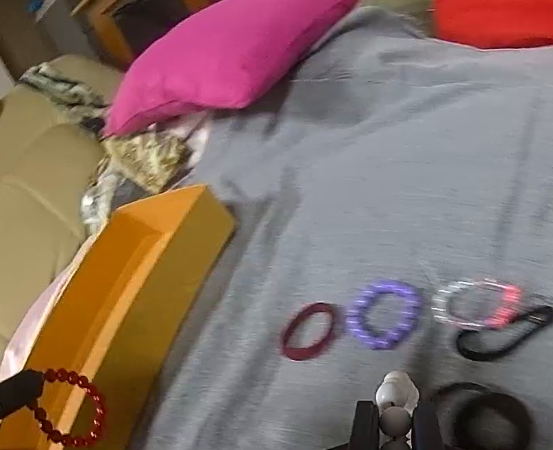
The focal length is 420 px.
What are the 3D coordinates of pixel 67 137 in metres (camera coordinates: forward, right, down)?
(0.873, -0.490, -0.215)

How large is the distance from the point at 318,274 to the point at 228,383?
0.117m

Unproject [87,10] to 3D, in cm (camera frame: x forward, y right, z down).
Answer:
(101.0, -57.6, -62.0)

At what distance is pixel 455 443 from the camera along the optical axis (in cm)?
18.7

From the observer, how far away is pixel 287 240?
40.2cm

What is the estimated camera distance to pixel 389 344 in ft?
0.847

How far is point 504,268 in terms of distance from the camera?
0.252 m

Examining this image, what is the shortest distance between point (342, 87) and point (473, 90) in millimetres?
185

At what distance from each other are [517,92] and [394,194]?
0.218 m

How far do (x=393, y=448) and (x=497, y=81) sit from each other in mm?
499

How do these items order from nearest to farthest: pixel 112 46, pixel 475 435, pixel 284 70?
pixel 475 435 < pixel 284 70 < pixel 112 46

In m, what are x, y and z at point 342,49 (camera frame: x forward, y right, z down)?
(0.618, 0.087, -0.279)

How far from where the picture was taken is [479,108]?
1.397ft

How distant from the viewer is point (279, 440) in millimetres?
253

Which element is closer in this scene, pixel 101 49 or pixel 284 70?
pixel 284 70

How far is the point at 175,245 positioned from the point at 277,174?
0.168 metres

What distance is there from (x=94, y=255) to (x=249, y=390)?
33.2cm

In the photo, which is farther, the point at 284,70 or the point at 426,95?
the point at 284,70

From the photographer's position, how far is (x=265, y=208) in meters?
0.453

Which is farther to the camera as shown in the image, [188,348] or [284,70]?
[284,70]

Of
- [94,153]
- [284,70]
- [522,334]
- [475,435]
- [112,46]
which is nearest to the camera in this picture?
[475,435]

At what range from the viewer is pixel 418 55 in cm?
57.8

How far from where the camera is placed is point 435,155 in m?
0.393
